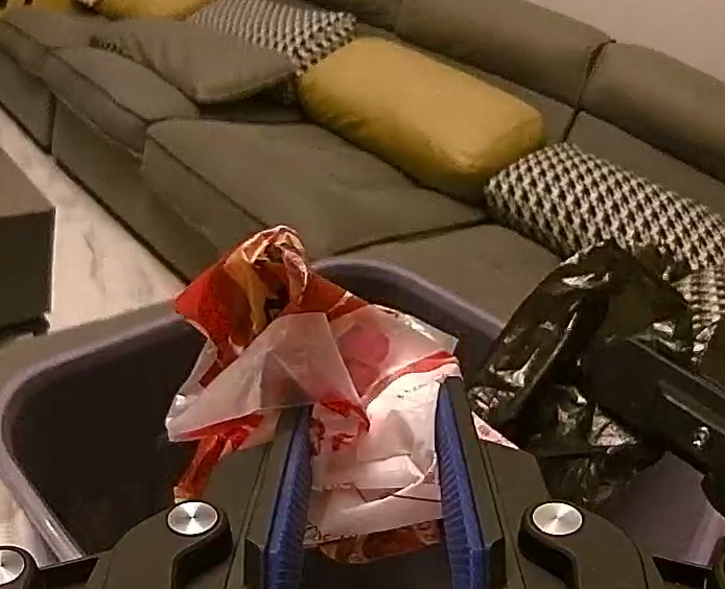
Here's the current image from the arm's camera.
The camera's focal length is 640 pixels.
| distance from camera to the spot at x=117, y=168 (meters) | 1.57 |
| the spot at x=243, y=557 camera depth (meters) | 0.08 |
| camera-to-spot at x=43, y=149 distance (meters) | 1.93 |
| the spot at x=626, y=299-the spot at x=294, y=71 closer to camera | spot at x=626, y=299 |
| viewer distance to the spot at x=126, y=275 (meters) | 1.52 |
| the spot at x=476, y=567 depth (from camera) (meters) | 0.07 |
